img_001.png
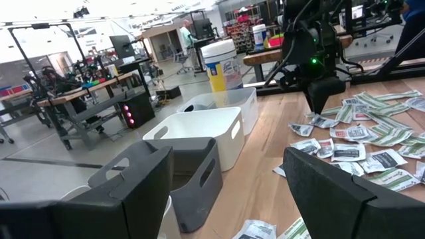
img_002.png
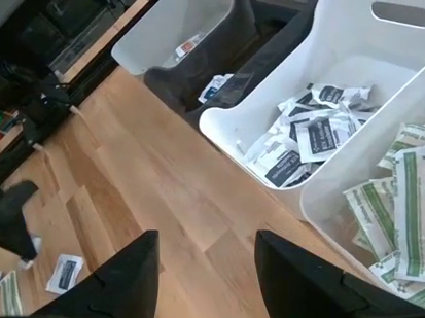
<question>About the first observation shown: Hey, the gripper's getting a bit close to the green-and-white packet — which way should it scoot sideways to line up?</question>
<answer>right</answer>
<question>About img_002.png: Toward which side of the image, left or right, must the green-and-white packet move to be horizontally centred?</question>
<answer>left</answer>
